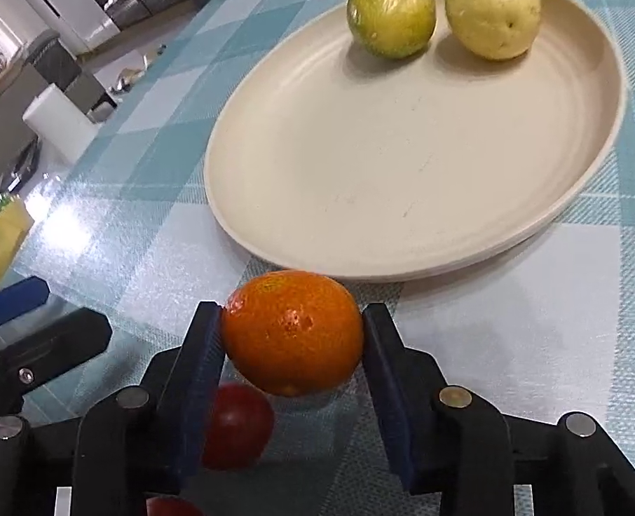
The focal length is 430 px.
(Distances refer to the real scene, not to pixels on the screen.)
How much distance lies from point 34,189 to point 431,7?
2.493 feet

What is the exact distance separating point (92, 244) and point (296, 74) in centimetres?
18.3

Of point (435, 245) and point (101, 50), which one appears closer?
point (435, 245)

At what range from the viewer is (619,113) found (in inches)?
4.53

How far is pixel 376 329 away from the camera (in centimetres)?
10.4

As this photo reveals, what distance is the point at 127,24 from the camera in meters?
2.555

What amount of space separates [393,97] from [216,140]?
96mm

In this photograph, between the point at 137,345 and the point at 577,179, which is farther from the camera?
the point at 137,345

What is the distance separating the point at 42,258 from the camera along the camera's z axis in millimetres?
305

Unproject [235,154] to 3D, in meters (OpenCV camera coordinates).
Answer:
(-0.043, -0.054, 0.220)

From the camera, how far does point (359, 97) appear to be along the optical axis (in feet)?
0.721

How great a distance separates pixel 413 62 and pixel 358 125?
52 mm

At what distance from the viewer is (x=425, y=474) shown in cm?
6.8

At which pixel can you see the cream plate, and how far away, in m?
[377,176], 0.187 m

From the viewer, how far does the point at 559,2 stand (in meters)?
0.159

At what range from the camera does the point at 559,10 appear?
6.36 inches

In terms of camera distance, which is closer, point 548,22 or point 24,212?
point 548,22

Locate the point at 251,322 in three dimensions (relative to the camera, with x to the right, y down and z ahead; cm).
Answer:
(-1.6, 1.6, 10.6)
